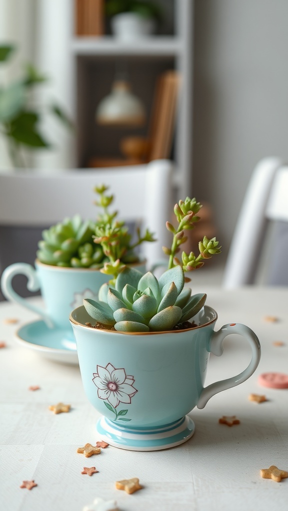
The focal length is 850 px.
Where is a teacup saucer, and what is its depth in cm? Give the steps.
Position in the image: (48, 341)
Opposite edges: (18, 329), (76, 353)
Size in the image = sqrt((76 - 18)**2 + (353 - 329)**2) = 63 px
Real size ~ 5.0 cm
Depth = focal length * real size / size in the image = 850 * 5.0 / 63 = 67.5 cm
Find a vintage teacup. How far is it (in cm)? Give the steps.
Position in the image: (151, 378)
Opposite edges: (87, 393), (259, 352)
Size in the image = sqrt((259 - 87)**2 + (393 - 352)**2) = 177 px
Real size ~ 10.5 cm
Depth = focal length * real size / size in the image = 850 * 10.5 / 177 = 50.4 cm
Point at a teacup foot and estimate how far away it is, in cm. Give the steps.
Position in the image: (145, 434)
Opposite edges: (100, 434), (193, 432)
Size in the image = sqrt((193 - 100)**2 + (434 - 432)**2) = 93 px
Real size ~ 5.7 cm
Depth = focal length * real size / size in the image = 850 * 5.7 / 93 = 52.1 cm
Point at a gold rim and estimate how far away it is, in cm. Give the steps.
Position in the image: (148, 333)
Opposite edges: (71, 322), (217, 319)
Size in the image = sqrt((217 - 71)**2 + (322 - 319)**2) = 146 px
Real size ~ 8.8 cm
Depth = focal length * real size / size in the image = 850 * 8.8 / 146 = 51.2 cm
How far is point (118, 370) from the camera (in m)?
0.496
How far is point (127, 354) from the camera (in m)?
0.491
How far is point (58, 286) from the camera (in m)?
0.673
